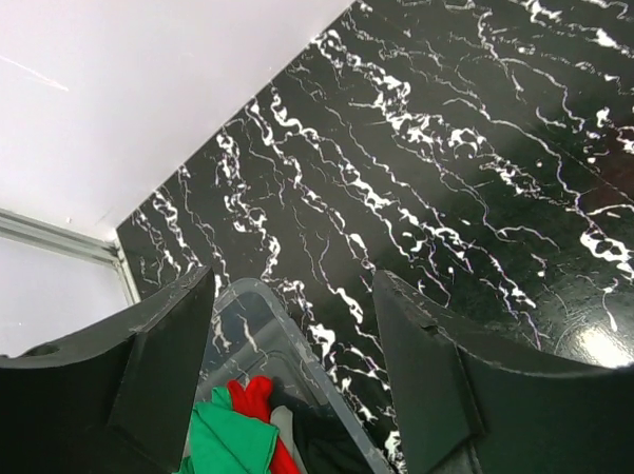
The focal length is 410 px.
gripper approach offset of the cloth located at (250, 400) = 7.1 cm
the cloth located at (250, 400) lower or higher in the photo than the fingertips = lower
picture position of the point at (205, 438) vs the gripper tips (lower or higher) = lower
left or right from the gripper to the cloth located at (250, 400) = left
